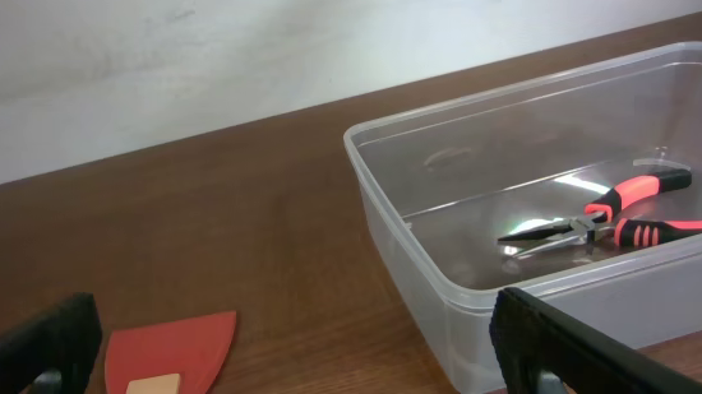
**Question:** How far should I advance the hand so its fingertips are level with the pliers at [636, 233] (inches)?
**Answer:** Something like 6.6 in.

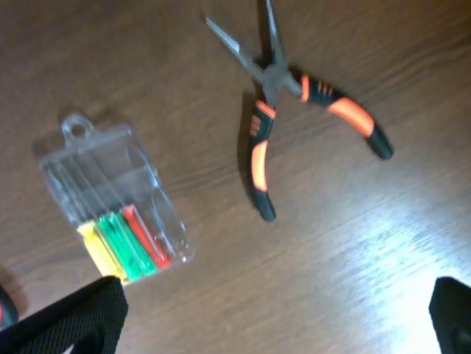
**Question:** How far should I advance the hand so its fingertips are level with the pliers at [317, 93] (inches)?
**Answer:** Something like 6.3 in.

